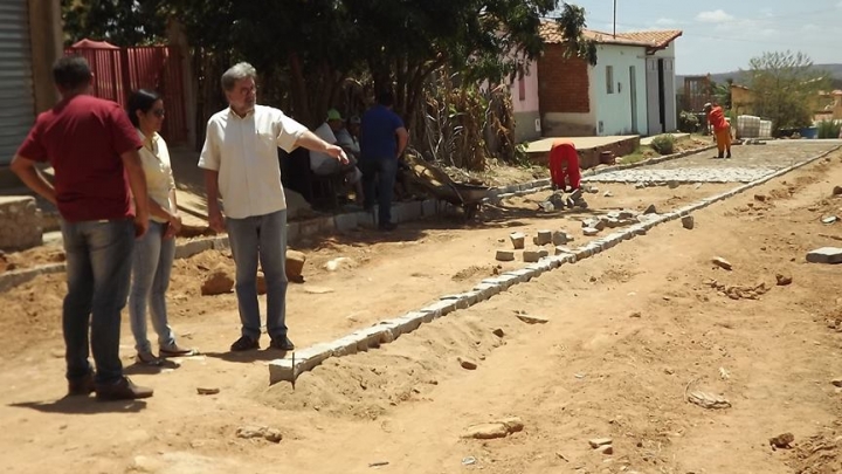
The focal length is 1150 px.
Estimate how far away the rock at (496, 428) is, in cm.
610.2
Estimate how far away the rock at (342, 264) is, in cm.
1182.8
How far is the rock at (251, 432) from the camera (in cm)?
582.0
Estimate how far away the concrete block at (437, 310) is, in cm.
871.1
